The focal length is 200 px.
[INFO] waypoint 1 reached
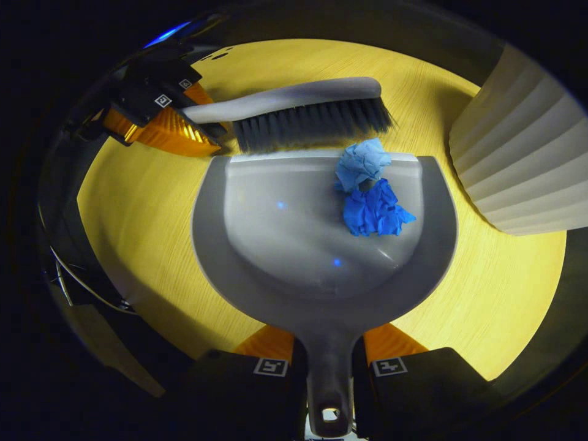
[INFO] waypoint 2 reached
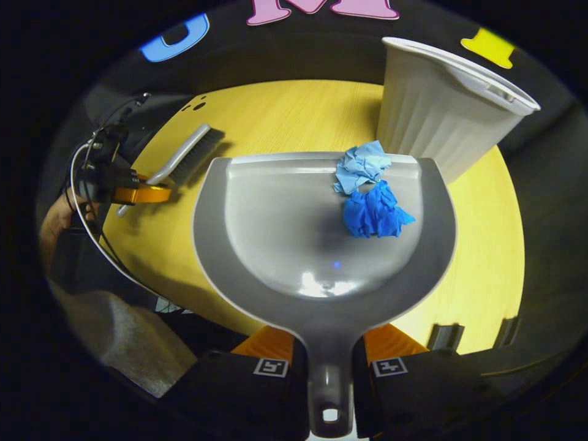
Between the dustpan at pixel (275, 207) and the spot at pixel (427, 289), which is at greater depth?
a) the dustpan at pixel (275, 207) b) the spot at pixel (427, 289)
a
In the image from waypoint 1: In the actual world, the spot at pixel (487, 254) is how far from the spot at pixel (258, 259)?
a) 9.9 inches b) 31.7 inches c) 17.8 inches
a
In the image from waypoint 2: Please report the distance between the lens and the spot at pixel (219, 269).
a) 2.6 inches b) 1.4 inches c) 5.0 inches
c
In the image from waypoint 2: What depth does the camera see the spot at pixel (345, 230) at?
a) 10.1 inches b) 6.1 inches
b
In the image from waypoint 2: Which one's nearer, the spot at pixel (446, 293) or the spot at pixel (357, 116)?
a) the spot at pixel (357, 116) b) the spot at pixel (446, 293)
b
